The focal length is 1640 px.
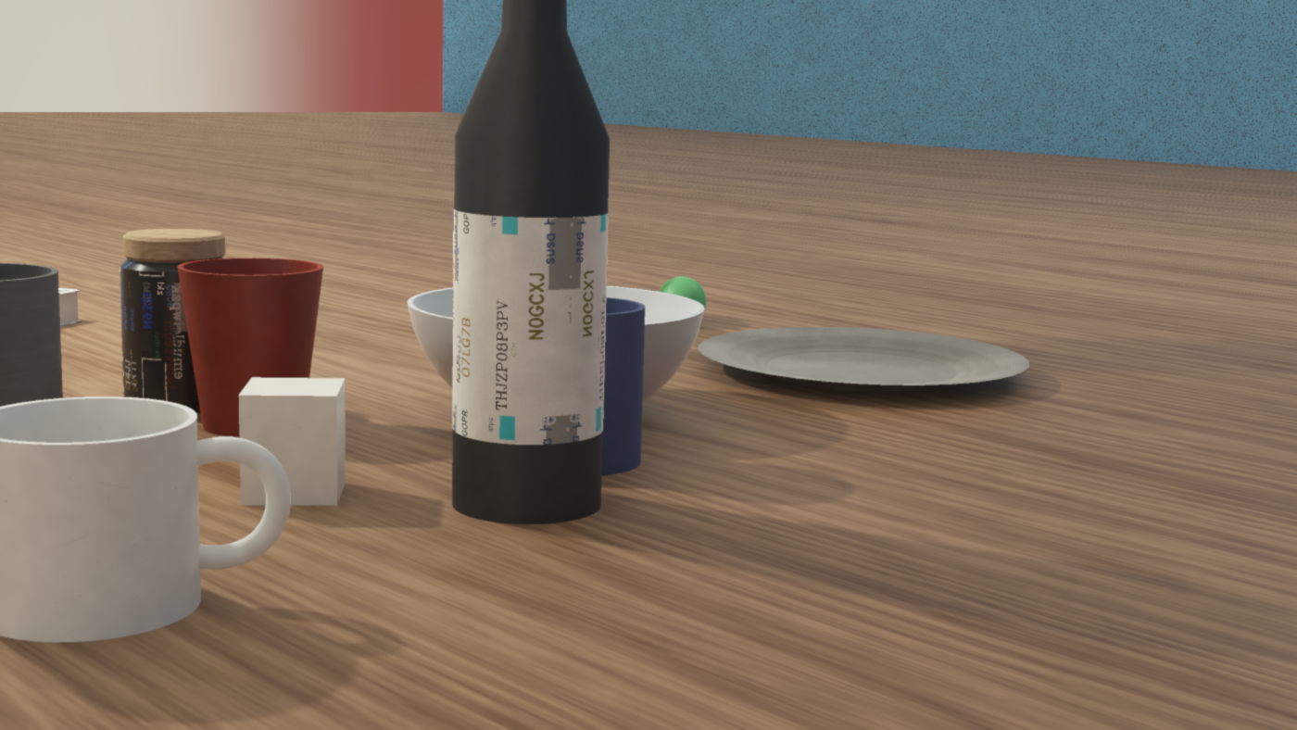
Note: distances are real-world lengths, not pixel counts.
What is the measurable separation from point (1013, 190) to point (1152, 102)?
4.656 feet

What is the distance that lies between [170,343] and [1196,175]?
10.699ft

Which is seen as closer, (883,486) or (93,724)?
(93,724)

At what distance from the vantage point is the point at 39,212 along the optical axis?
2.220 m

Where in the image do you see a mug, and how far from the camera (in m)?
[113,516], 0.622 m

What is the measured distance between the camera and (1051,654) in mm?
642

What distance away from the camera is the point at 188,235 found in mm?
1013

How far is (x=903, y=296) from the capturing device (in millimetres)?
1641

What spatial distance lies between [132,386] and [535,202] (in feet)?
1.217

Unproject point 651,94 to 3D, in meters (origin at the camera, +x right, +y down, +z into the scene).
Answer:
(0.011, -0.952, 5.775)

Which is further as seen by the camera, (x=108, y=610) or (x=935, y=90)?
(x=935, y=90)

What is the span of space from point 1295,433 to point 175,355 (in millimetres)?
712

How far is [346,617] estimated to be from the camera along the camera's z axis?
661 mm

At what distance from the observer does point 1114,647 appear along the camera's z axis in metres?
0.653

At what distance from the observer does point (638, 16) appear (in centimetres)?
578.1

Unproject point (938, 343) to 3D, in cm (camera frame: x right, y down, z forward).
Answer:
(22.9, -1.7, 129.2)

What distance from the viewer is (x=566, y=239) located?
78.0 centimetres

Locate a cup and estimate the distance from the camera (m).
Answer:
(247,327), 0.944 m

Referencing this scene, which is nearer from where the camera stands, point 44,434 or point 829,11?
point 44,434
